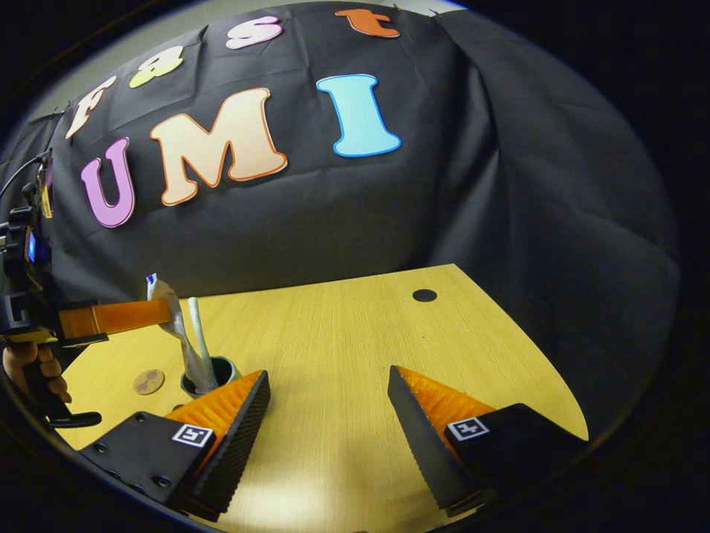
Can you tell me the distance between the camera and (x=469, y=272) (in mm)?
685

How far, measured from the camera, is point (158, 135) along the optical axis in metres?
0.388

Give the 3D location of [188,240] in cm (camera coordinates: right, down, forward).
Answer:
(-46.7, -8.9, 54.8)

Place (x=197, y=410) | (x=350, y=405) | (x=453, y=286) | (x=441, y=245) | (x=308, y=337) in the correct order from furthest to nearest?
(x=441, y=245), (x=453, y=286), (x=308, y=337), (x=350, y=405), (x=197, y=410)

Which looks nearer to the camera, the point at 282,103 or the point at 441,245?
the point at 282,103

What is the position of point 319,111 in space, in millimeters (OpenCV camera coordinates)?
(-74, -443, 473)

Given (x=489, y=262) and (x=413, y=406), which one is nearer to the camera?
(x=413, y=406)

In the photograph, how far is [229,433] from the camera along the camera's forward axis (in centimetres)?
6.3

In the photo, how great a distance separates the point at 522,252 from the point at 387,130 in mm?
584

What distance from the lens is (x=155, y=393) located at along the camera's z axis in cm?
24.8

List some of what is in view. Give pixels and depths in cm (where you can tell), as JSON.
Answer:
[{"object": "coaster", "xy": [149, 382], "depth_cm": 26.8}, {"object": "toothbrush", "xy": [198, 333]}, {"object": "dark cup", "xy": [211, 371], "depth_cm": 21.0}]

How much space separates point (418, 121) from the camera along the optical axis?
50.2cm

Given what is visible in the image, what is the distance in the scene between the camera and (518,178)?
1.795 ft

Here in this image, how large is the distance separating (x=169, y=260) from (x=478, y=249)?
3.064 feet

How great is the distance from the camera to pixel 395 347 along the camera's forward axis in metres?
0.354

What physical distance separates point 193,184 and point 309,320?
50.1cm

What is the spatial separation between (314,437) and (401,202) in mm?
587

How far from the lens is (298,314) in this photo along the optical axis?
49.4 centimetres
